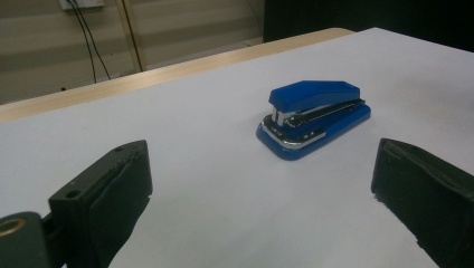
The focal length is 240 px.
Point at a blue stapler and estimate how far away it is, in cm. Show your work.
Location: (320, 108)
Endpoints: (260, 139), (353, 86)
Size in the image = sqrt((353 - 260)**2 + (139 - 86)**2) = 107 px
Physical size ~ 11.5 cm
Depth = focal length * physical size / size in the image = 240 * 11.5 / 107 = 25.8 cm
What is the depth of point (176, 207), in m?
0.190
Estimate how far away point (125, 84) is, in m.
0.391
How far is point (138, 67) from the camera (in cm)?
138.0
